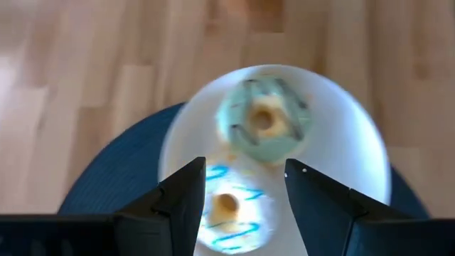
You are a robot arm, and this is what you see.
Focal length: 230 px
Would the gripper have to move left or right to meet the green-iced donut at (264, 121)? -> Right.
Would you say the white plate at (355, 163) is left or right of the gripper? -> Right.
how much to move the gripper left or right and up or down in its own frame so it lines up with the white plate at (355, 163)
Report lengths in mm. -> Right by 110 millimetres / down by 49 millimetres.
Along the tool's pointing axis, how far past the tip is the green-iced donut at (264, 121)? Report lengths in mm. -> 102 millimetres.
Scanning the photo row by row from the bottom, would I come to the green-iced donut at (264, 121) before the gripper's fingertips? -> No.
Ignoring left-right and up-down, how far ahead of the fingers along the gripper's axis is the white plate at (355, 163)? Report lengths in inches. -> 3.8 inches.
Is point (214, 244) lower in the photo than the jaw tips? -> Yes.
